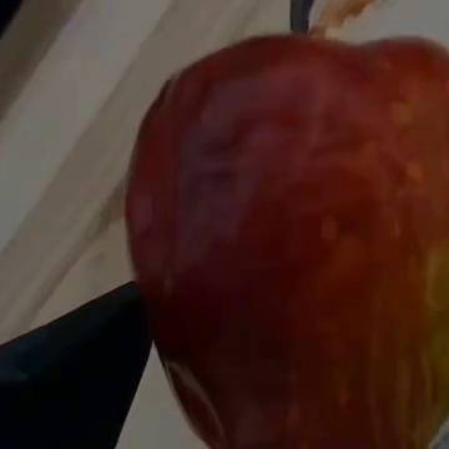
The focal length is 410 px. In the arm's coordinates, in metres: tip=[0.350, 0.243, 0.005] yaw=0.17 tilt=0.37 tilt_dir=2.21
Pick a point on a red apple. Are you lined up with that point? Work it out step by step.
Red apple: pixel (322, 237)
Where the gripper would land: (299, 299)
Gap right in the image ≈ 0.007 m
Gap up in the image ≈ 0.019 m
Image right, in the arm's axes = (cos(yaw), sin(yaw)) = (cos(0.17), sin(0.17)) = (0.986, 0.169)
Image up, in the arm's axes = (-sin(yaw), cos(yaw)) = (-0.169, 0.986)
Move = gap right · image right + gap up · image up = 0.007 · (0.986, 0.169) + 0.019 · (-0.169, 0.986) = (0.004, 0.020) m
Goal = tip + move = (0.350, 0.243) + (0.004, 0.020) = (0.354, 0.263) m
Distance to move = √(0.004² + 0.020²) = 0.02040 m
Lined up (within 0.02 m)? 0.02040 ≥ 0.02, so no
